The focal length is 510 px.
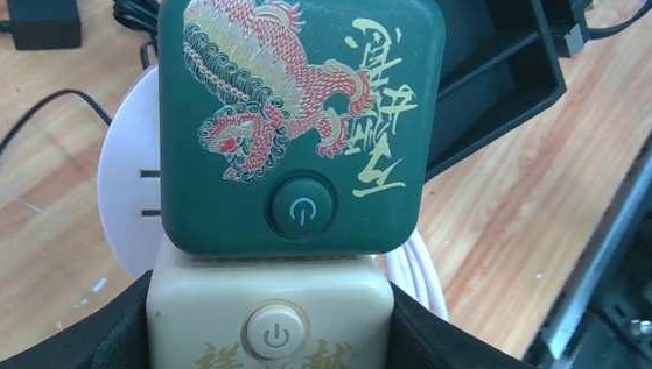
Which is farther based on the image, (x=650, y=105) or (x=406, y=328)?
(x=650, y=105)

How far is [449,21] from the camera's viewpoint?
16.1cm

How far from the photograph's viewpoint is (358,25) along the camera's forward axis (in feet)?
0.313

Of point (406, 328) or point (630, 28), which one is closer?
point (406, 328)

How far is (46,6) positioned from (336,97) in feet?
0.754

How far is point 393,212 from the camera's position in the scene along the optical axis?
104 mm

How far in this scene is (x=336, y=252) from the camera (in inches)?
4.16

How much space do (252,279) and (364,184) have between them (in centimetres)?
3.0

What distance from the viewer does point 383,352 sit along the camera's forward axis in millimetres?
111

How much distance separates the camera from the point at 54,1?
0.257m

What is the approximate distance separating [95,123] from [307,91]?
0.213 m

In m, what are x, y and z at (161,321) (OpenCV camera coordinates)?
(-0.034, 0.029, 0.100)

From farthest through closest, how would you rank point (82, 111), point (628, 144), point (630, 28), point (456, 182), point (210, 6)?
point (630, 28), point (628, 144), point (456, 182), point (82, 111), point (210, 6)

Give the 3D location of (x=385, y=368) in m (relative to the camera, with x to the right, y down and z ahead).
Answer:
(0.013, 0.042, 0.113)

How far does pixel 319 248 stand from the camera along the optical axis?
0.104 metres

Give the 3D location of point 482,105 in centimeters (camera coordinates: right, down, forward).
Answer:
(5.1, -2.6, 17.5)

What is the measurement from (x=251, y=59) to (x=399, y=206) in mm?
41

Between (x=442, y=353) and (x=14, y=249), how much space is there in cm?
22.0

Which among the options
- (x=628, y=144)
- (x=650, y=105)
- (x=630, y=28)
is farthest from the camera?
(x=630, y=28)

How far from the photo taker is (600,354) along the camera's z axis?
1.184 ft

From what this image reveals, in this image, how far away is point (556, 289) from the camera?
1.202ft

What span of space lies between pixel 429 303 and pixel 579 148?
0.295 m

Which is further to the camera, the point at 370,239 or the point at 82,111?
the point at 82,111
